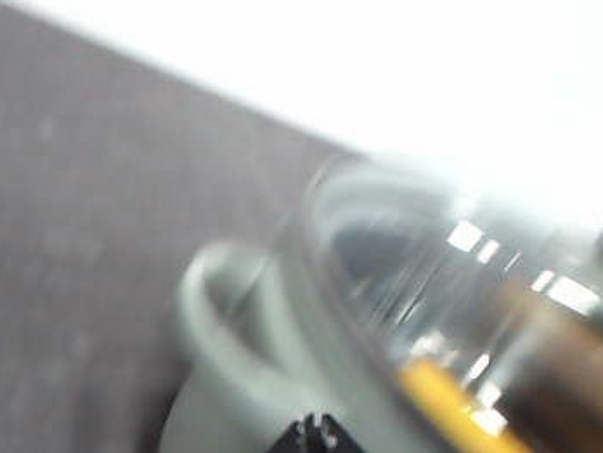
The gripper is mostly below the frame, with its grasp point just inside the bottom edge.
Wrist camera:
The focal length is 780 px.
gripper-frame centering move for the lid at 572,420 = 0.111 m to the right, 0.103 m down
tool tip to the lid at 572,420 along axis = 0.181 m
